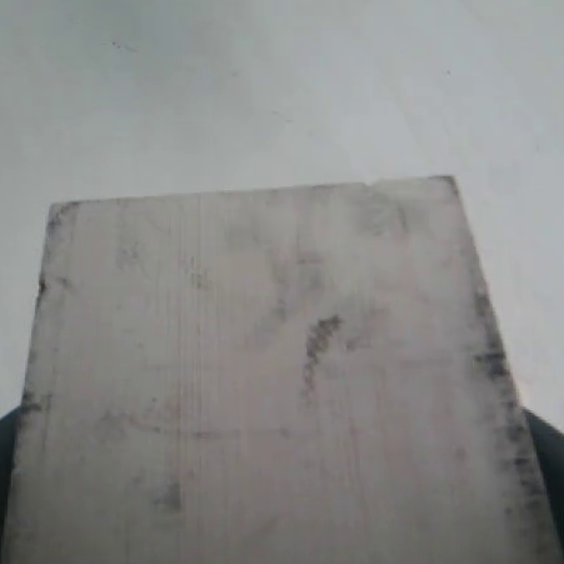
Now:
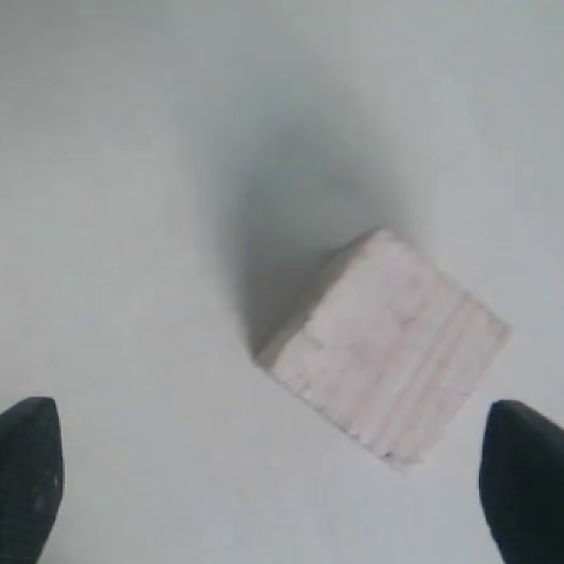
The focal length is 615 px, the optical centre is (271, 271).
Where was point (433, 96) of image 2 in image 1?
out of view
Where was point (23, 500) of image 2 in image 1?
on the gripper
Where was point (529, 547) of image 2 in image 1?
on the gripper
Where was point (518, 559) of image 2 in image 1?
on the gripper
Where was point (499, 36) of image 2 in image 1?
out of view
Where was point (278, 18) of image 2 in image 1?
out of view
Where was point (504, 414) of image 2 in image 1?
on the gripper
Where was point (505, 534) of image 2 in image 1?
on the gripper
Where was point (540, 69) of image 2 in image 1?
out of view
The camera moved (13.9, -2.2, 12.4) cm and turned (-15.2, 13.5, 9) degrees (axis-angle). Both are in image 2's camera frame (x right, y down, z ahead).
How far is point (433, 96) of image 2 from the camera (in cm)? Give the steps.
Same point in image 1: out of view, so can't triangulate
Depth by eye ≈ 21.3 cm
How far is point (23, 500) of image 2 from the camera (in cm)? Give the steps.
Same point in image 1: it moves with the camera, so can't triangulate
Depth by eye ≈ 8.7 cm
